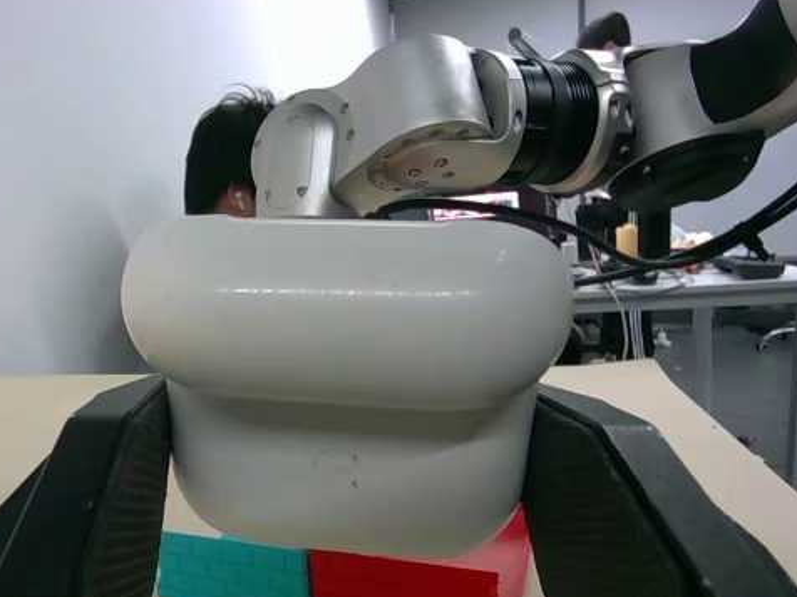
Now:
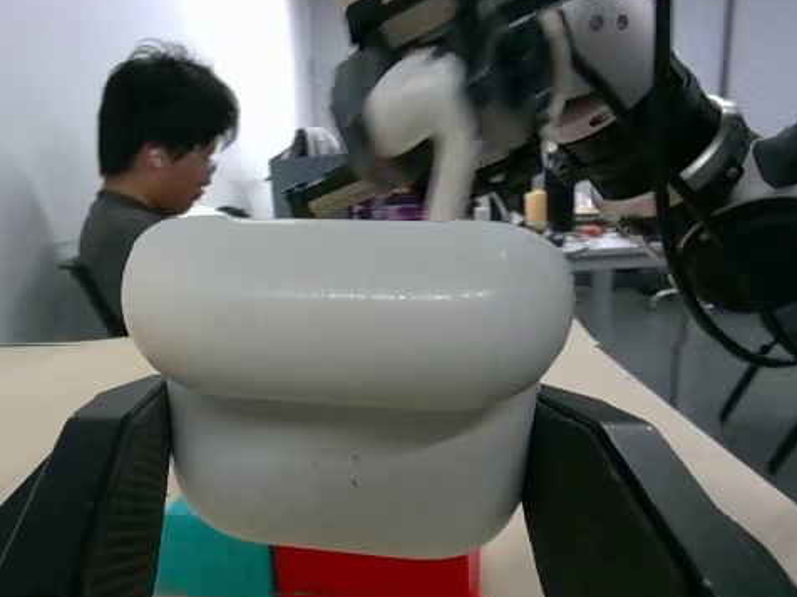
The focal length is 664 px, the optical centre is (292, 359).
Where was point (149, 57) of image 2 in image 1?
[237, 103]
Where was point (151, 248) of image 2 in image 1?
on the gripper
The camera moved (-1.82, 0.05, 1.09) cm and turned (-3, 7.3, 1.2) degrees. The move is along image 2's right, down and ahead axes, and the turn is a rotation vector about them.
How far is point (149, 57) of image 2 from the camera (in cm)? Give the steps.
In image 1: (237, 103)
Lens distortion: small
With the camera's turn undone = (237, 103) rotated by (3, -7.3, -1.2) degrees = (142, 59)
Disparity in x = 142 - 149 = -7 px, too small to triangulate
Estimated depth: about 96.6 cm
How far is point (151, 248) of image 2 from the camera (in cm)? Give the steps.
In image 1: it moves with the camera, so can't triangulate
Estimated depth: about 8.4 cm
